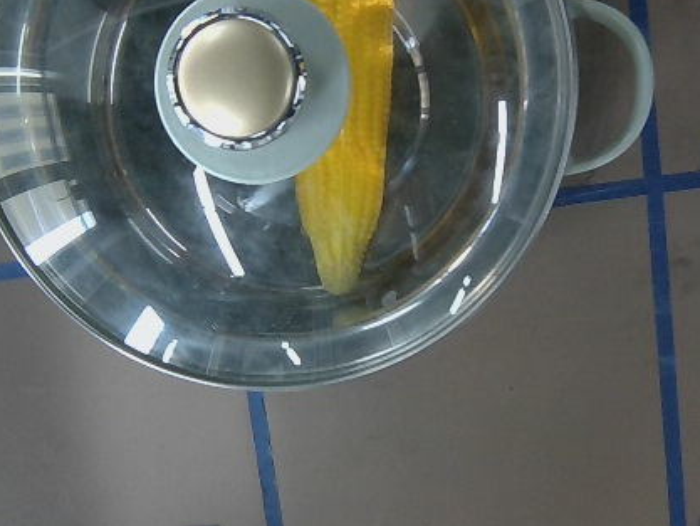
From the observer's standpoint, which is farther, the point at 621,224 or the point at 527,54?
the point at 621,224

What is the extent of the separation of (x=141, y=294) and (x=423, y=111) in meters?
0.164

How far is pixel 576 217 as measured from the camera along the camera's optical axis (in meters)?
0.436

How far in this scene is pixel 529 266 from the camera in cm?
44.3

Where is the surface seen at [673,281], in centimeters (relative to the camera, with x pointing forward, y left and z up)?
(43.8, -18.7, -1.1)

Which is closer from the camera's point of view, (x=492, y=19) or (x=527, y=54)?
(x=527, y=54)

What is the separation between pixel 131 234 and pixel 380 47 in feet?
0.468

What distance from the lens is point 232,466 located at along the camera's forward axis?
0.476 m

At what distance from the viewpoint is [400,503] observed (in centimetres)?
47.2

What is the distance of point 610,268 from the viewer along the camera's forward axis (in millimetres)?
439

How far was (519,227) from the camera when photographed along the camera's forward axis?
31.0cm

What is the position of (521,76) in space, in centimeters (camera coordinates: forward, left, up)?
(31.2, -7.0, 7.6)

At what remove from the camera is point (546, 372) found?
1.482 ft

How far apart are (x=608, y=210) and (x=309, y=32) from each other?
0.239 metres

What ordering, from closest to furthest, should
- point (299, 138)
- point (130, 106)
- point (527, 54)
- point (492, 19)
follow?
point (299, 138) < point (527, 54) < point (492, 19) < point (130, 106)

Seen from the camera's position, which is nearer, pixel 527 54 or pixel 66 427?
pixel 527 54

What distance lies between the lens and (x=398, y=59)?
15.22 inches

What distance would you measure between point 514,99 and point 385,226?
96 millimetres

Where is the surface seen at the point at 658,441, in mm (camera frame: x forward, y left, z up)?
(453, -184, -106)

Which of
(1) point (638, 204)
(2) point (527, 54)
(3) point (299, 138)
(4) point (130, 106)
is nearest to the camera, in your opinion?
(3) point (299, 138)

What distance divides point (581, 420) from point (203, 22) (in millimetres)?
325

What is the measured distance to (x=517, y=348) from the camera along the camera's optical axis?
1.479 feet

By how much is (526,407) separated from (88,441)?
10.35 inches
